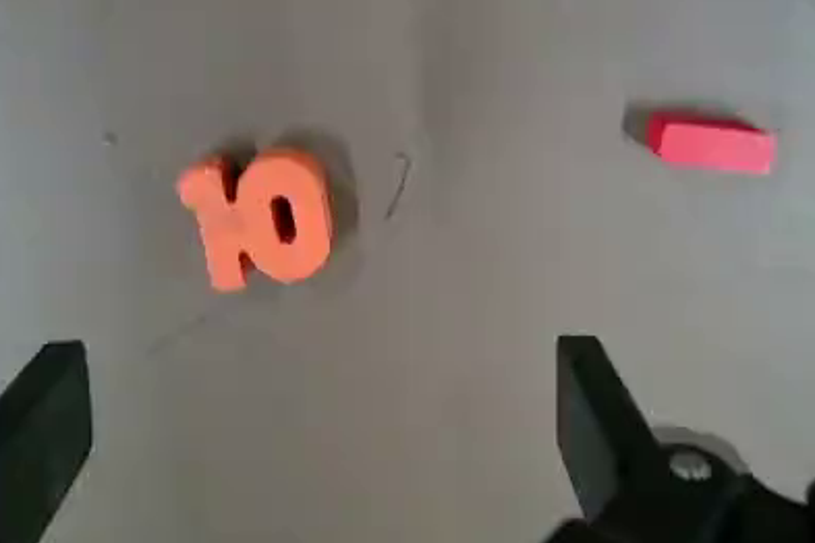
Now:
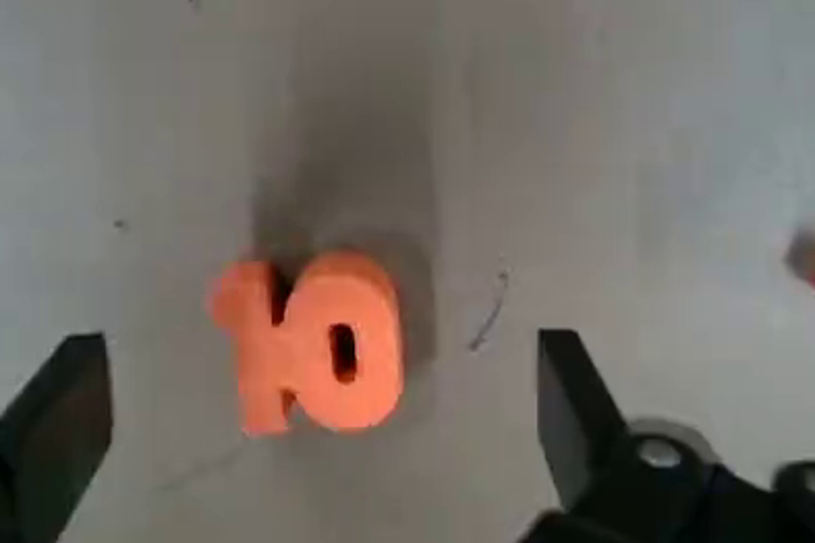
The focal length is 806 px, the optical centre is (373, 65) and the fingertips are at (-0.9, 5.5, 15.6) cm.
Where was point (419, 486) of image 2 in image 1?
[355, 325]
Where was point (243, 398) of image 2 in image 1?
[210, 262]
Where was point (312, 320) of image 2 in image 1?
[258, 196]
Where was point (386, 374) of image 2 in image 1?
[318, 233]
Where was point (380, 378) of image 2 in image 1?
[314, 236]
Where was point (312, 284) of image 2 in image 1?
[256, 168]
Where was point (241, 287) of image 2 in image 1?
[203, 174]
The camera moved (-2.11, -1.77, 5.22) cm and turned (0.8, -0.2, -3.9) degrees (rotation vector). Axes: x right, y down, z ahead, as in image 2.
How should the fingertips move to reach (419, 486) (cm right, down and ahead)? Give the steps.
Match in image 1: (355, 325)
Lens distortion: small
With the camera's turn undone = (355, 325) rotated by (-0.8, 0.2, 3.9) degrees = (340, 336)
Disparity in y = 336 - 486 = -150 px
Pixels from centre = 336 - 65 = 271 px
Depth = (focal length × move down - pixels from centre × move ahead) / disparity = (806 × (-1.77) - 271 × 5.22) / (-150) = (-1426.62 - 1414.62) / (-150) = -2841.24 / (-150) = 18.9 cm
Right of the camera = (x - centre x) × depth / focal length = (419 - 373) × 18.9 / 806 = 1.1 cm
Down from the camera = (y - centre y) × depth / focal length = (486 - 65) × 18.9 / 806 = 9.9 cm
Offset = (right, down, depth) - fingertips = (1.1, 9.9, 18.9) - (-0.9, 5.5, 15.6) = (2.0, 4.4, 3.3) cm
Between the fingers? no
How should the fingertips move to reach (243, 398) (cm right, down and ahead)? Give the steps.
Match in image 1: (210, 262)
Lens distortion: small
With the camera's turn undone = (210, 262) rotated by (-0.8, 0.2, 3.9) degrees = (199, 262)
Disparity in y = 262 - 398 = -136 px
Pixels from centre = 262 - 65 = 197 px
Depth = (focal length × move down - pixels from centre × move ahead) / disparity = (806 × (-1.77) - 197 × 5.22) / (-136) = (-1426.62 - 1028.34) / (-136) = -2454.96 / (-136) = 18.1 cm
Right of the camera = (x - centre x) × depth / focal length = (243 - 373) × 18.1 / 806 = -2.9 cm
Down from the camera = (y - centre y) × depth / focal length = (398 - 65) × 18.1 / 806 = 7.5 cm
Offset = (right, down, depth) - fingertips = (-2.9, 7.5, 18.1) - (-0.9, 5.5, 15.6) = (-2.0, 2.0, 2.5) cm
Between the fingers? no
